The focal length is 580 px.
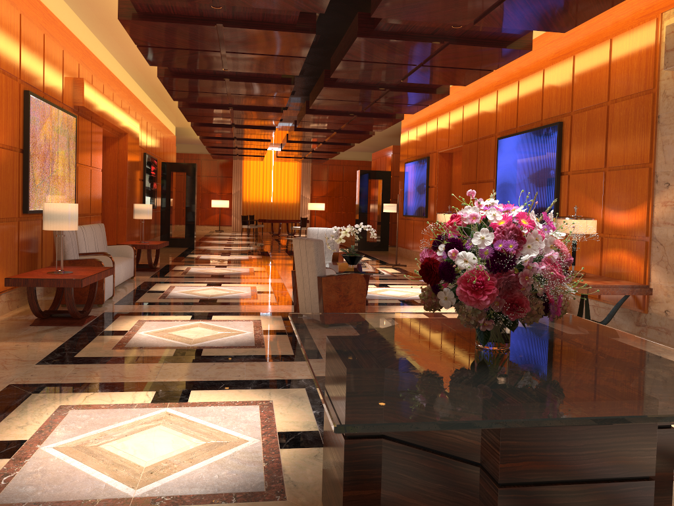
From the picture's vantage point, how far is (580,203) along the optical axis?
7.59m

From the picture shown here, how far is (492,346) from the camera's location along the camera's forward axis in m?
2.38

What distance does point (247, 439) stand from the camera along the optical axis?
10.7 feet

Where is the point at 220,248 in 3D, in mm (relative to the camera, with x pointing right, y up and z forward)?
(-3457, -564, 17257)

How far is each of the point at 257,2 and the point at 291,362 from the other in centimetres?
343

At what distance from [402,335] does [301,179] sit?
2675cm

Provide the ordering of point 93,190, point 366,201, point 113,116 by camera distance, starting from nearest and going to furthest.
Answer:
point 93,190, point 113,116, point 366,201

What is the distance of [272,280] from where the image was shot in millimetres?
10267

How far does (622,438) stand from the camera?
70.9 inches

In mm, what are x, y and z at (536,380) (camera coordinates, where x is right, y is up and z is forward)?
(673, -508, 1966)

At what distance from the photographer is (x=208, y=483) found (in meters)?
2.73

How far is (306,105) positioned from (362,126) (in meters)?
2.10

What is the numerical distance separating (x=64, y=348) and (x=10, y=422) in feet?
5.88

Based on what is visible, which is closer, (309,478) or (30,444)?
(309,478)

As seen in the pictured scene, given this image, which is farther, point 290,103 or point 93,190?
point 290,103

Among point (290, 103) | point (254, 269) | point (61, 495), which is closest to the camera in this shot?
point (61, 495)

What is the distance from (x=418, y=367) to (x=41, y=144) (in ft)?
22.3

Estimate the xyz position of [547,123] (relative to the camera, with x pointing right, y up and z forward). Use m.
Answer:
(3.05, 1.54, 8.46)

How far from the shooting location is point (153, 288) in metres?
8.91

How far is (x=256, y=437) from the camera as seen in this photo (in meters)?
3.29

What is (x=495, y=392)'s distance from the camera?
182 cm

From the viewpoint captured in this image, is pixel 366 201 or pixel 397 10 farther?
pixel 366 201

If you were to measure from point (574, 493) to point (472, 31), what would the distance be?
5887 millimetres
